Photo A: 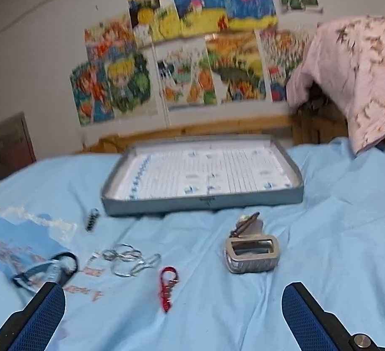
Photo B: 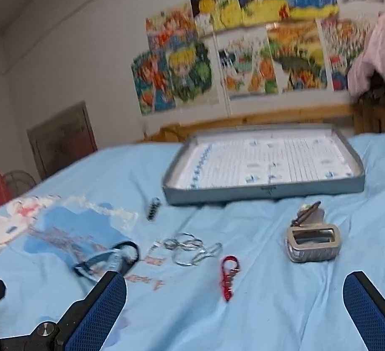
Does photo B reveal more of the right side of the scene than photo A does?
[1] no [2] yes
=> 1
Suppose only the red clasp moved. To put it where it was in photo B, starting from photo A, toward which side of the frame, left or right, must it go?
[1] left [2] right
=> 2
